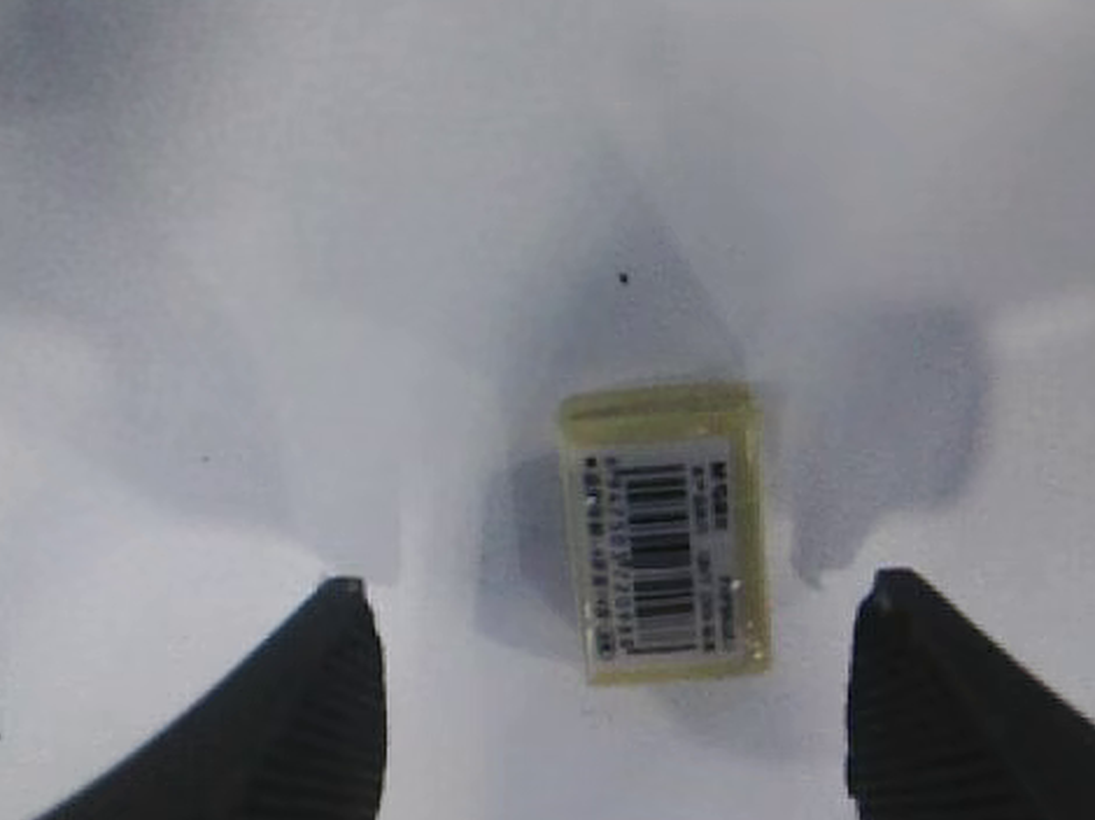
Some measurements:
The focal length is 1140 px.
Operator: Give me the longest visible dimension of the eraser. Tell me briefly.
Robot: The estimated length of the eraser is 3.3 centimetres.
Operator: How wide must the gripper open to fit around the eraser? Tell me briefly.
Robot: The real width of the eraser is roughly 2.1 centimetres.
